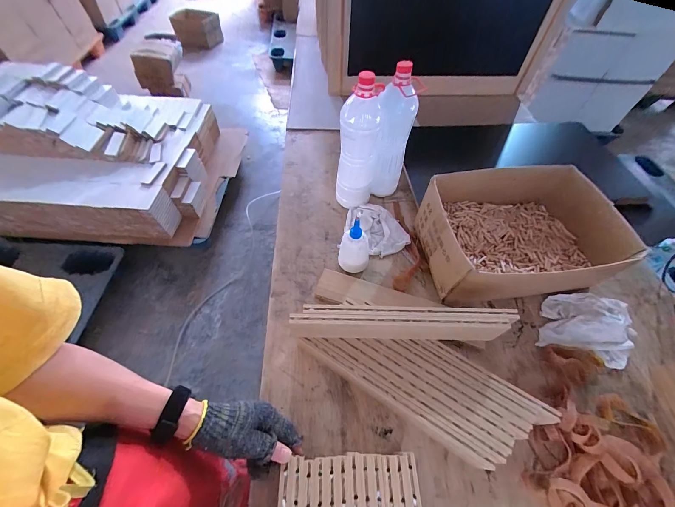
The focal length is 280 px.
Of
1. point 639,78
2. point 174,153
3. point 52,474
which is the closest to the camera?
point 52,474

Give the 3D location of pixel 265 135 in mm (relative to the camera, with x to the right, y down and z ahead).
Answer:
(-618, -1004, 2422)

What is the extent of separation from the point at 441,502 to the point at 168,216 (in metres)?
1.566

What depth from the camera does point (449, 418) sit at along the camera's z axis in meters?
0.432

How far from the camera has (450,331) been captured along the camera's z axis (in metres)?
0.470

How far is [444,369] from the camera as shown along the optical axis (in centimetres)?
47.2

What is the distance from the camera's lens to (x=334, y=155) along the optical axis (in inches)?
34.18

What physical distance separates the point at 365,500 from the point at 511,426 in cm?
24.1

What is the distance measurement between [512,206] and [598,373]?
39.1cm

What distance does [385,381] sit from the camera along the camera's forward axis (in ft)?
1.497

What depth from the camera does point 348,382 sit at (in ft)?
1.665

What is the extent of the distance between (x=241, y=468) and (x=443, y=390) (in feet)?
1.180

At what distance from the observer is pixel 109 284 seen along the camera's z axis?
1.390 m

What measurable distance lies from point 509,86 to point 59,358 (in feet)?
4.760

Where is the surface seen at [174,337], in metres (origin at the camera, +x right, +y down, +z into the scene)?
(-0.764, 0.391, 1.333)

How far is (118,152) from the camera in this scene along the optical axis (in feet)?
4.648

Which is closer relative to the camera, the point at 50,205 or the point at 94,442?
the point at 94,442

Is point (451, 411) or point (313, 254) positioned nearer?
point (451, 411)

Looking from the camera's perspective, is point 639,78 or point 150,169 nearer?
point 150,169

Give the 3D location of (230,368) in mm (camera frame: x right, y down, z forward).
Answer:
(-483, 517, 1275)

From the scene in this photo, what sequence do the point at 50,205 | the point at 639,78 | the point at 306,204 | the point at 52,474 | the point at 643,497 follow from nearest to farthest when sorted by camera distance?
the point at 52,474 < the point at 643,497 < the point at 306,204 < the point at 50,205 < the point at 639,78

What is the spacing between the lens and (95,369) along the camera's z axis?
33.5 centimetres

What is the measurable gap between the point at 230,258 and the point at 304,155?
2.952 ft
